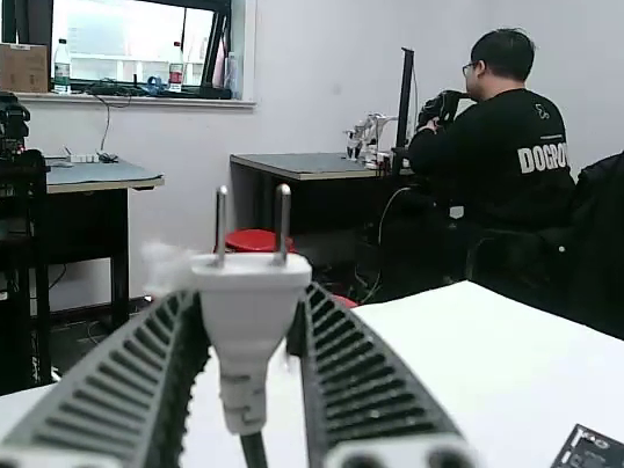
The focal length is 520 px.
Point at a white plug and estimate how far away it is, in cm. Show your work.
Pixel: (251, 293)
Opposite edges: (203, 318), (301, 295)
Apparent span = sqrt((301 - 203)**2 + (318 - 295)**2) = 101 px
Actual span ~ 2.1 cm
Depth = focal length * actual span / apparent span = 520 * 2.1 / 101 = 10.8 cm
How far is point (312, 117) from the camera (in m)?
2.147
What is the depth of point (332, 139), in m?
2.213
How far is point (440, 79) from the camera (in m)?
2.426
